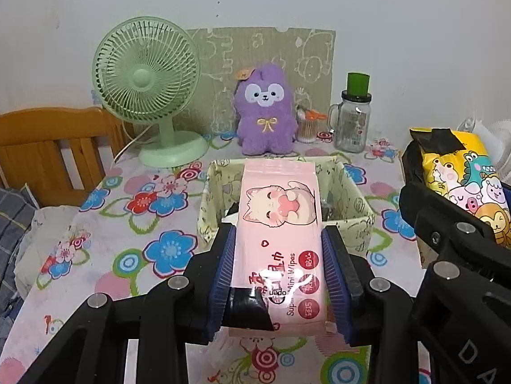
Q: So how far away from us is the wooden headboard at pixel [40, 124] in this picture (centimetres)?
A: About 62.7 cm.
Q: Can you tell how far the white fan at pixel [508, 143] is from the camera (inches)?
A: The camera is 24.2 in from the white fan at pixel [508, 143].
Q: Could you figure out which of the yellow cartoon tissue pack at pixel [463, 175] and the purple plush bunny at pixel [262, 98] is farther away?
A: The purple plush bunny is the more distant one.
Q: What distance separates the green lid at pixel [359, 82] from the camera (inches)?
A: It's about 22.9 in away.
